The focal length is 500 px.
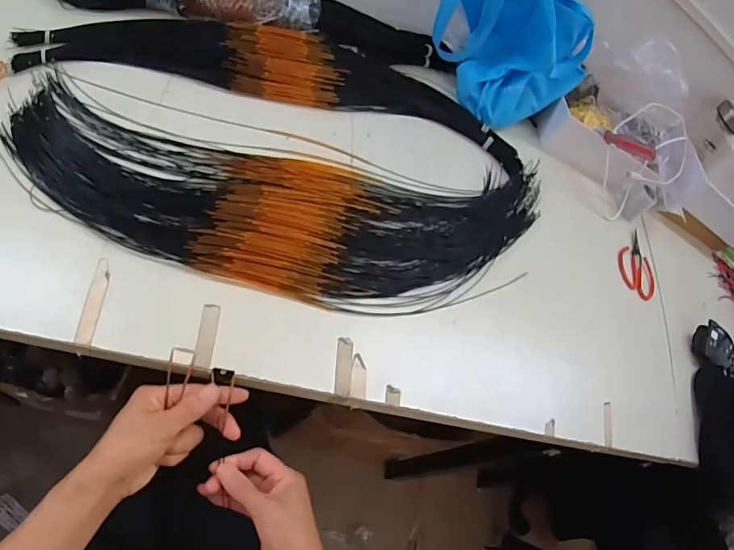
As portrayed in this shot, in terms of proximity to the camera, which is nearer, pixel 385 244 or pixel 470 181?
pixel 385 244

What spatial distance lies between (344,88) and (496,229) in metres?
0.253

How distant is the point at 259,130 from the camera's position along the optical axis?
53.9cm

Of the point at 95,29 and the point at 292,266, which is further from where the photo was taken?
the point at 95,29

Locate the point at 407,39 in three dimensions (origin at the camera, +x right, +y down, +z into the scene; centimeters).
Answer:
(7.8, -35.3, 68.8)

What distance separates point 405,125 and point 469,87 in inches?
5.38

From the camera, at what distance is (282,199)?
0.489 metres

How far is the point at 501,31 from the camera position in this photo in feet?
2.114

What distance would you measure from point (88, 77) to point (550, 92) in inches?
25.52

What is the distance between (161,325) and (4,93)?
361 mm

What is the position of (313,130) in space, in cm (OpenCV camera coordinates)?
(-5.6, -17.0, 56.6)

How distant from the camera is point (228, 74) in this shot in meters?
0.554

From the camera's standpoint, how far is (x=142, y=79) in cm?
51.6

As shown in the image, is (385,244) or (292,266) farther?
(385,244)

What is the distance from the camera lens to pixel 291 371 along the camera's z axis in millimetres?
420

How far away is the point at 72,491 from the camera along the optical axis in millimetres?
294

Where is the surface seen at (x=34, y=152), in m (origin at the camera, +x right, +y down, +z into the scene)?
(-0.330, -0.145, 0.422)

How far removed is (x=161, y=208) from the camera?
17.37 inches

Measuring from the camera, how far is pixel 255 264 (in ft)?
1.462

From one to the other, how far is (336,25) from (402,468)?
1.024m

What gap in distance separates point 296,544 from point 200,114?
0.455m
